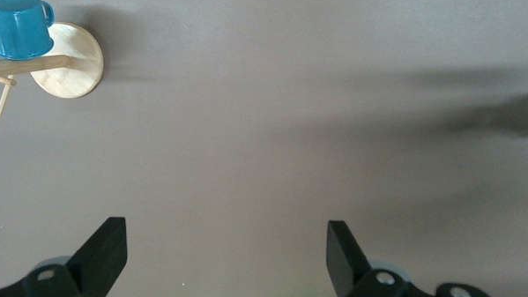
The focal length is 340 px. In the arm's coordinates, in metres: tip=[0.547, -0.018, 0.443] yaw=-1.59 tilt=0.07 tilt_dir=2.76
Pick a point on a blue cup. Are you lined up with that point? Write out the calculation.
Blue cup: at (19, 18)
Where the gripper would land: (249, 106)
Error right in the image: about -0.284 m
Error up in the image: about 0.142 m
Image right, in the arm's axes = (cos(yaw), sin(yaw)) = (cos(-1.59), sin(-1.59)) = (-0.019, -1.000)
Image up, in the arm's axes = (-sin(yaw), cos(yaw)) = (1.000, -0.019)
Move = error right * image right + error up * image up = -0.284 * (-0.019, -1.000) + 0.142 * (1.000, -0.019) = (0.147, 0.281) m
Goal = tip + move = (0.547, -0.018) + (0.147, 0.281) = (0.694, 0.263) m
Length of the move = sqrt(0.147^2 + 0.281^2) = 0.317 m
Lined up (within 0.02 m)? 0.317 >= 0.02, so no
